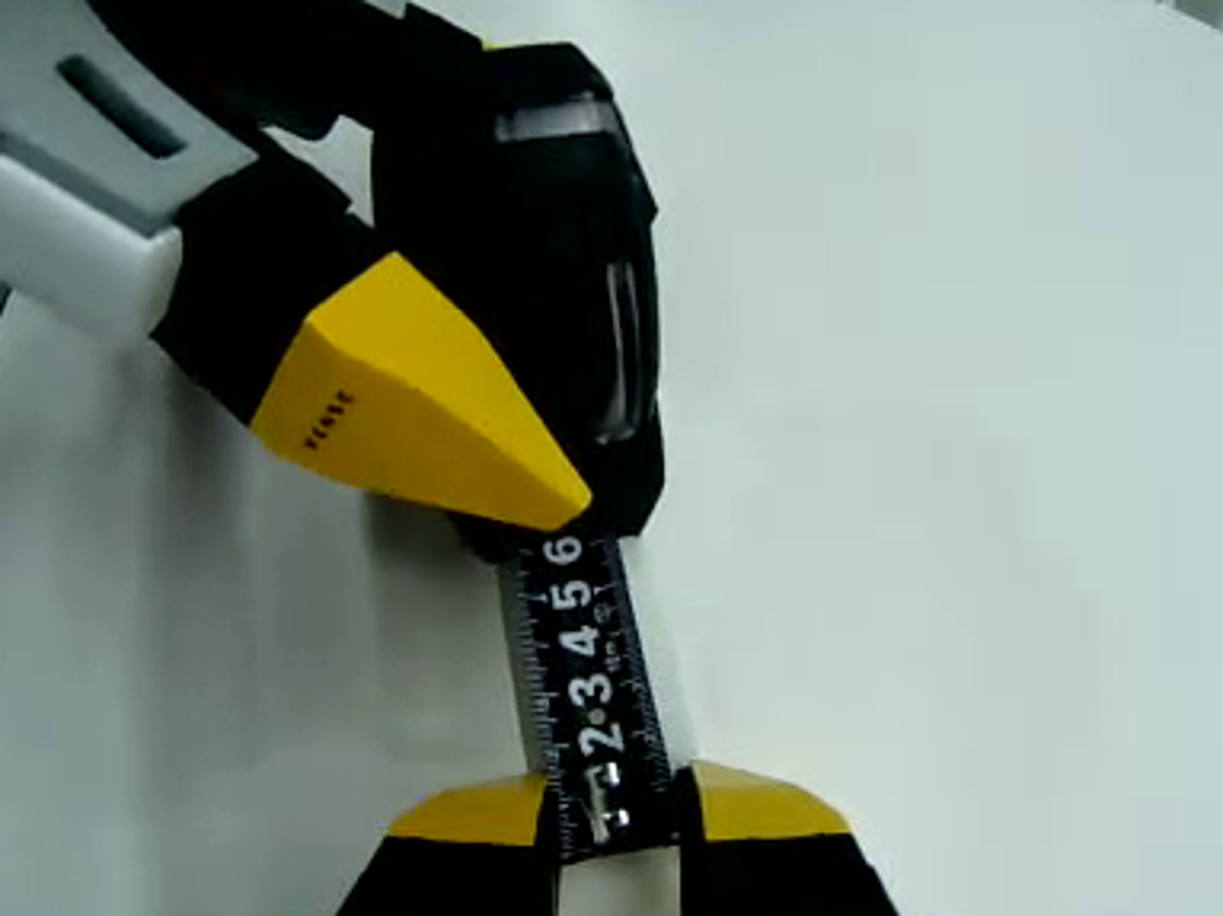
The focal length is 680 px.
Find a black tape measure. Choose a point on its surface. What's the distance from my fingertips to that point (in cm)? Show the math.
Where the fingertips would meet: at (616, 765), depth ≈ 12.5 cm
Black tape measure: at (579, 662), depth ≈ 11.6 cm
Ahead = object depth - fingertip depth = 11.6 - 12.5 = -0.9 cm
Right of the fingertips ≈ -0.7 cm
Down from the fingertips ≈ -2.5 cm
Distance = √(ahead² + right² + down²) = √((-0.9)² + (-0.7)² + (-2.5)²) = 2.7 cm
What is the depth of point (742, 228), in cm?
19.8
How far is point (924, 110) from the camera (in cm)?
23.6
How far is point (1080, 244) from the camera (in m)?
0.20
